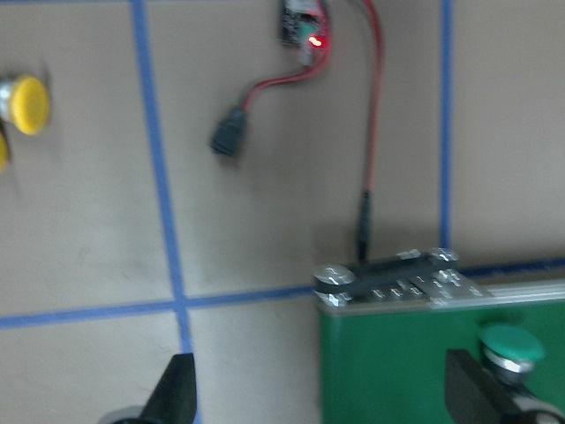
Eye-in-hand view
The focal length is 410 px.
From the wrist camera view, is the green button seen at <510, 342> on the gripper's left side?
no
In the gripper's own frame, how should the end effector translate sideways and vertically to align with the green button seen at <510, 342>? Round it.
right by 6 inches, down by 2 inches
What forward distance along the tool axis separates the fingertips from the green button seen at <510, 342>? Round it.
5 inches
